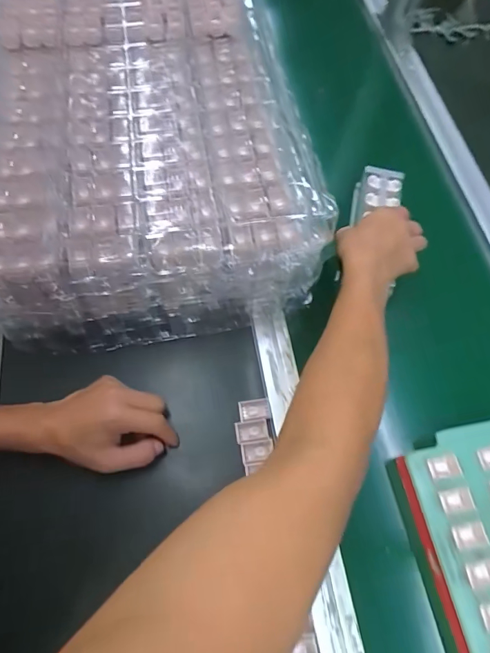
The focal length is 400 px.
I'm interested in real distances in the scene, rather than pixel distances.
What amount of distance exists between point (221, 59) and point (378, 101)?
0.73m

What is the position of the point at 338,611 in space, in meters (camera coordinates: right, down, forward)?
(0.087, 0.266, 0.368)

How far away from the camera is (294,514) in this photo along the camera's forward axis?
0.23 metres

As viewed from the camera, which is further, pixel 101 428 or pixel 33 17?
pixel 33 17

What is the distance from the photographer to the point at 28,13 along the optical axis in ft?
1.67

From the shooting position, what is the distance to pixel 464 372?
0.87m

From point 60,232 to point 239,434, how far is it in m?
0.27

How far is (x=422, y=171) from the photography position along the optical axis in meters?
1.09

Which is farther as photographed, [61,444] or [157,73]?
[157,73]

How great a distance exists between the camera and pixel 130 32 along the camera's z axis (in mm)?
510

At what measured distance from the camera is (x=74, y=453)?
0.38m

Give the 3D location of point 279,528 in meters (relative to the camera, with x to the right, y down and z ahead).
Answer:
(0.019, 0.111, 0.217)

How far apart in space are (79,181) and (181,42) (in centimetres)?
26.9

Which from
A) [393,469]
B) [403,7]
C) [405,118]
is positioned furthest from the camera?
[405,118]

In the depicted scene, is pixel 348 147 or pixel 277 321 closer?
pixel 277 321

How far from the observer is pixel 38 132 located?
0.44 metres

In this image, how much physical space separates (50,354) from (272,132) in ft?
1.18

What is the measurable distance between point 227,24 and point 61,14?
21.2 cm

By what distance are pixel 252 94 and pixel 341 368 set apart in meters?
0.36

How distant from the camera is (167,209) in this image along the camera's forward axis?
390mm

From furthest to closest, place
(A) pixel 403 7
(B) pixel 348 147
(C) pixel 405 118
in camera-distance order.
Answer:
(B) pixel 348 147, (C) pixel 405 118, (A) pixel 403 7

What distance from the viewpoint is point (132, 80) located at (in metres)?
0.49

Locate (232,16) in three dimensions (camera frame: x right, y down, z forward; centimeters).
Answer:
(-1.7, -40.9, 52.8)
